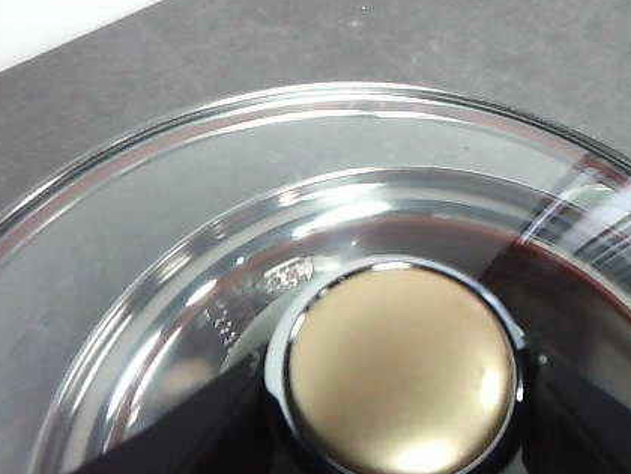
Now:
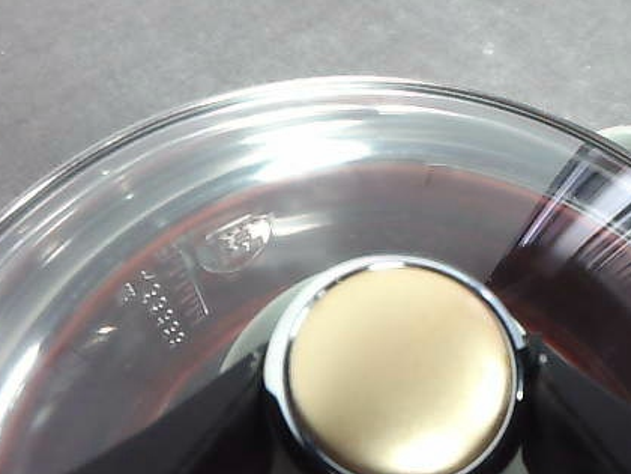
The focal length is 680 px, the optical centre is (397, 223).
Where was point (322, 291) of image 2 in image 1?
moved
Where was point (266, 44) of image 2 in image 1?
hidden
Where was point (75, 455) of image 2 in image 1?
hidden
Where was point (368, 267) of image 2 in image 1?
moved
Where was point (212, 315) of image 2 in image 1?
hidden
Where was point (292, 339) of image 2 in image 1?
moved
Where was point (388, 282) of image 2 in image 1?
moved
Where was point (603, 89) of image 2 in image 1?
hidden
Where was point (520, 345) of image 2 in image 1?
on the gripper
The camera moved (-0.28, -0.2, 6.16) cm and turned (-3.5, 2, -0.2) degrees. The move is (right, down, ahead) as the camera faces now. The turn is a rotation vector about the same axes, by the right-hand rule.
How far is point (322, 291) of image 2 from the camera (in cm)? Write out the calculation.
Same point in image 1: it moved, so can't triangulate
Depth ≈ 11.5 cm
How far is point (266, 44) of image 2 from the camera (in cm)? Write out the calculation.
Same point in image 1: hidden, so can't triangulate
Depth ≈ 45.0 cm
